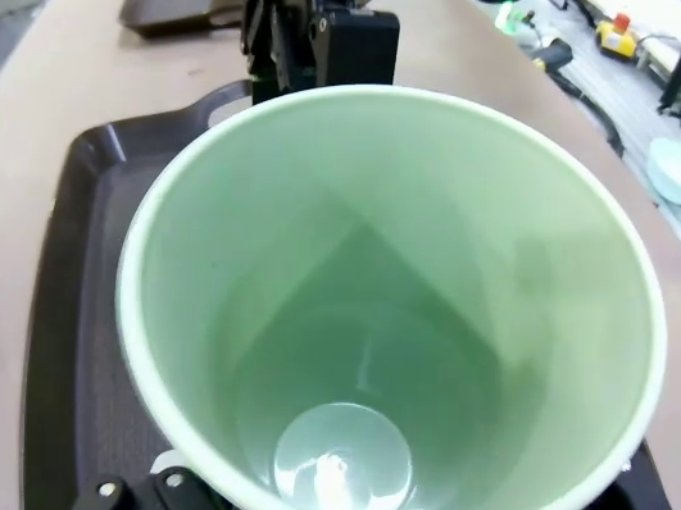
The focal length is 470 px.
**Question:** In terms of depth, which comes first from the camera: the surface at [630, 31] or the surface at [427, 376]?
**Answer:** surface at [427, 376]

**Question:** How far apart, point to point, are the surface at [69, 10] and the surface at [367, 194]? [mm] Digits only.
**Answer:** 603

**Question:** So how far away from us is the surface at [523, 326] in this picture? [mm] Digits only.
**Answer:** 120

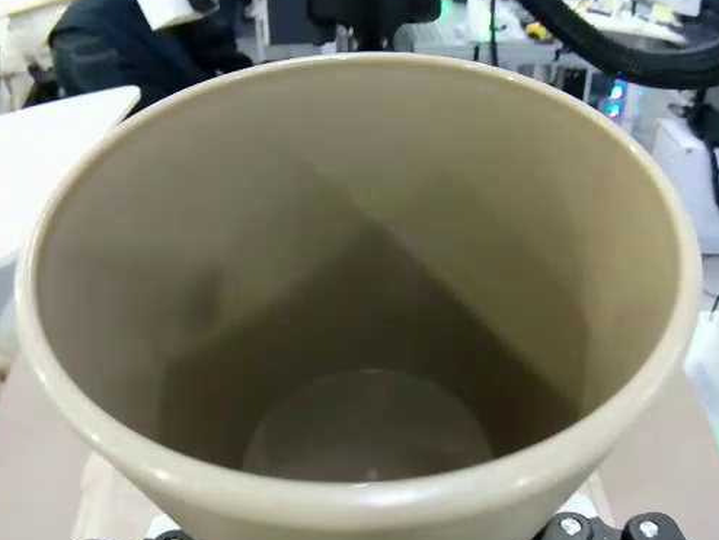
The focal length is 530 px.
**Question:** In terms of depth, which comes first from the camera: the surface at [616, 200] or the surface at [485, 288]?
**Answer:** surface at [616, 200]

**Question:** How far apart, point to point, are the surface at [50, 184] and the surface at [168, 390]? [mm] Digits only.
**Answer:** 751

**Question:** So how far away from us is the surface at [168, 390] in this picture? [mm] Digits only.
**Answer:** 109

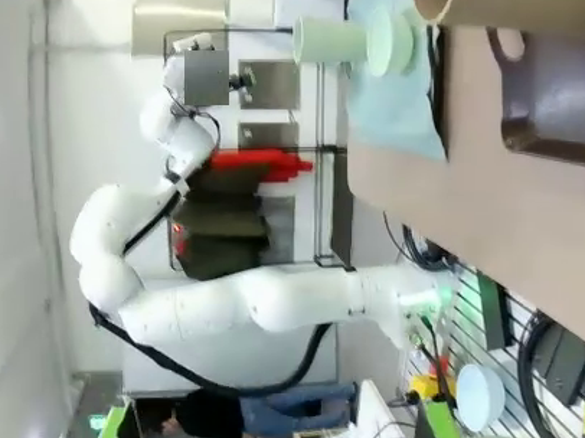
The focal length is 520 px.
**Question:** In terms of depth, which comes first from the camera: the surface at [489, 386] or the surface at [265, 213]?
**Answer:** surface at [489, 386]

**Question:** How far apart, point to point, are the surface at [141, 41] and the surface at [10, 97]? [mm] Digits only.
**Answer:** 1165

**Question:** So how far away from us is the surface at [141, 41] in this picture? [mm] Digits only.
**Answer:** 3798

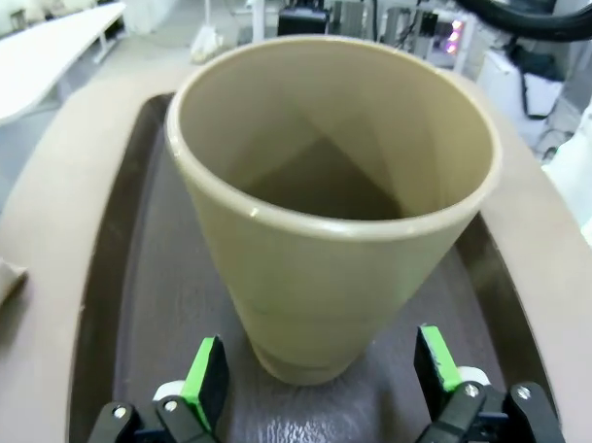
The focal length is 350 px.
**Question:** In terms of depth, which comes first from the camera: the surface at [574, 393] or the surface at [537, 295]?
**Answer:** surface at [574, 393]

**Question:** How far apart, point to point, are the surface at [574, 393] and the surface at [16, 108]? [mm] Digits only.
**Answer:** 787

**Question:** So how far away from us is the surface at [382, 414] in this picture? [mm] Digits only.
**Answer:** 180

